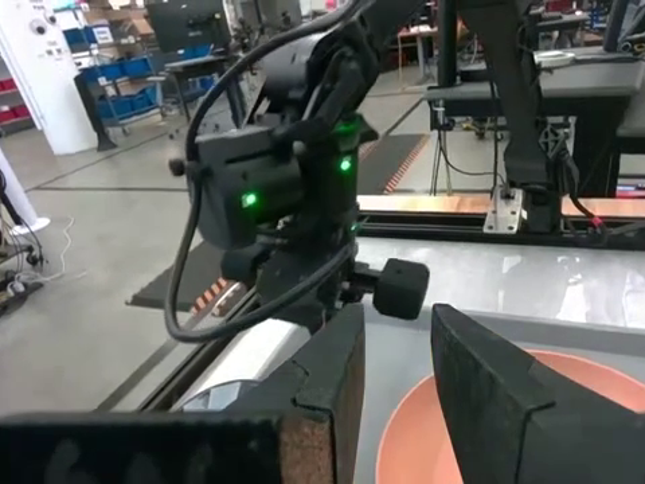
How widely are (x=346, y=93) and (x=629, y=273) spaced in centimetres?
59.6

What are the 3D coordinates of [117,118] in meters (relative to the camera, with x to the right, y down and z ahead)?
(-2.730, -1.648, 6.061)

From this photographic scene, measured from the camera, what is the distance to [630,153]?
1.327m

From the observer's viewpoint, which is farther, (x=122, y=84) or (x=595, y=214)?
(x=122, y=84)

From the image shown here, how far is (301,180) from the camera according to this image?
33.8 centimetres

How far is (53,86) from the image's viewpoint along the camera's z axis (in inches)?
218.47

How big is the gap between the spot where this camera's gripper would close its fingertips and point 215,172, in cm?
22.2

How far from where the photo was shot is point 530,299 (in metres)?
0.629

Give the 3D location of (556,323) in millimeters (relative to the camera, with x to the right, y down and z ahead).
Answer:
(295, 102, 521)

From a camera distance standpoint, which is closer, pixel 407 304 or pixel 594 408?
pixel 594 408

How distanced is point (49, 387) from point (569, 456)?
2640 mm

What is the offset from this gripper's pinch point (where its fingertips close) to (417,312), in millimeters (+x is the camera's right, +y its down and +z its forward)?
(61, 39, 254)

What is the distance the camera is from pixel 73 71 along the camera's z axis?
563.8 centimetres

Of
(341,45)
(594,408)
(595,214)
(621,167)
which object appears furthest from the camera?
(621,167)

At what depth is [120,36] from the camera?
569.8cm

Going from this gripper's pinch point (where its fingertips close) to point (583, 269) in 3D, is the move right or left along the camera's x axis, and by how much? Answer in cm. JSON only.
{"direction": "right", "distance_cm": 40.8}

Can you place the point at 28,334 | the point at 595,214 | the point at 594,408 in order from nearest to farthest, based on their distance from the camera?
the point at 594,408, the point at 595,214, the point at 28,334

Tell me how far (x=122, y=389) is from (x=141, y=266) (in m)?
1.276

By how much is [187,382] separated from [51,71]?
623.6 cm

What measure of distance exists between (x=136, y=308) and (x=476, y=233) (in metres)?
2.425

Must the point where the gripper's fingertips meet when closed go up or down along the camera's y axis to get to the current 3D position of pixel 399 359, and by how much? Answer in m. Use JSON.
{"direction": "down", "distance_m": 0.127}

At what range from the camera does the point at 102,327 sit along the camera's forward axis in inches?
102.75

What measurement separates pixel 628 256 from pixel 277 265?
0.642 m

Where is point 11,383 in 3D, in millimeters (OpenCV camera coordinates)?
(-1544, 708, 2278)

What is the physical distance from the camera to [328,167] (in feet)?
1.125

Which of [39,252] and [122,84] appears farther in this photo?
[122,84]

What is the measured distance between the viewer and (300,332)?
1.946 ft
